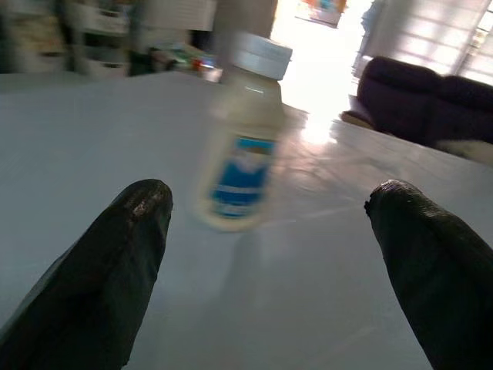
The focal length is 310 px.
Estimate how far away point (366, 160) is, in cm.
48.2
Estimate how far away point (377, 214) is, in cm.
9.5
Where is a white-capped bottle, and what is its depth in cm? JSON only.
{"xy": [233, 184], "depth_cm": 22.4}
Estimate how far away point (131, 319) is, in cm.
7.1
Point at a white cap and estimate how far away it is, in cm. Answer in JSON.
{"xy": [257, 54], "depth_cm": 18.9}
